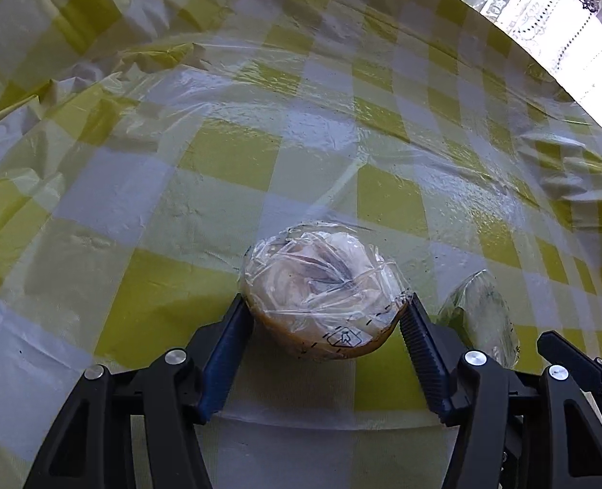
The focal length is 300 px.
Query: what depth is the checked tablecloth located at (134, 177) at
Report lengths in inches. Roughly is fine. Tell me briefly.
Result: Approximately 6 inches.
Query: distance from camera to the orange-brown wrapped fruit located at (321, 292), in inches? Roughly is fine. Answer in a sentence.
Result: It's 4 inches away.
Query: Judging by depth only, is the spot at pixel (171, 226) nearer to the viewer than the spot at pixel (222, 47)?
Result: Yes.
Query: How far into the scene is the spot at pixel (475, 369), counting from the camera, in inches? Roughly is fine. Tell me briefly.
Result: About 3 inches from the camera.
